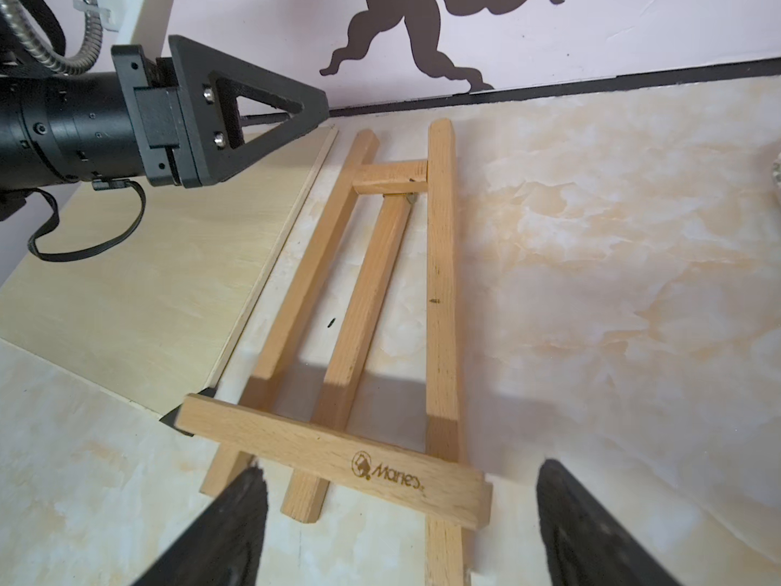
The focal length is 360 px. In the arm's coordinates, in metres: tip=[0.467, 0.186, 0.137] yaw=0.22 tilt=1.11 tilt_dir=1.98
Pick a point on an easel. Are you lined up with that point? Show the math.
Easel: pixel (430, 481)
Going straight down, the gripper lands at: (464, 511)
Offset right in the image ≈ -0.014 m
Offset up in the image ≈ 0.010 m
Image right, in the arm's axes = (cos(yaw), sin(yaw)) = (cos(0.22), sin(0.22)) = (0.976, 0.218)
Image up, in the arm's axes = (-sin(yaw), cos(yaw)) = (-0.218, 0.976)
Move = offset right × image right + offset up × image up = -0.014 × (0.976, 0.218) + 0.010 × (-0.218, 0.976) = (-0.016, 0.007) m
Goal = tip + move = (0.467, 0.186) + (-0.016, 0.007) = (0.451, 0.193) m
Length of the move = √((-0.016)² + 0.007²) = 0.017 m
Lined up (within 0.02 m)? 0.017 < 0.02, so yes
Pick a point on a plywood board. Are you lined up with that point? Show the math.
Plywood board: pixel (134, 316)
Going straight down, the gripper lands at: (464, 511)
Offset right in the image ≈ -0.333 m
Offset up in the image ≈ 0.166 m
Image right, in the arm's axes = (cos(yaw), sin(yaw)) = (cos(0.22), sin(0.22)) = (0.976, 0.218)
Image up, in the arm's axes = (-sin(yaw), cos(yaw)) = (-0.218, 0.976)
Move = offset right × image right + offset up × image up = -0.333 × (0.976, 0.218) + 0.166 × (-0.218, 0.976) = (-0.361, 0.089) m
Goal = tip + move = (0.467, 0.186) + (-0.361, 0.089) = (0.106, 0.275) m
Length of the move = √((-0.361)² + 0.089²) = 0.372 m
Lined up (within 0.02 m)? 0.372 ≥ 0.02, so no
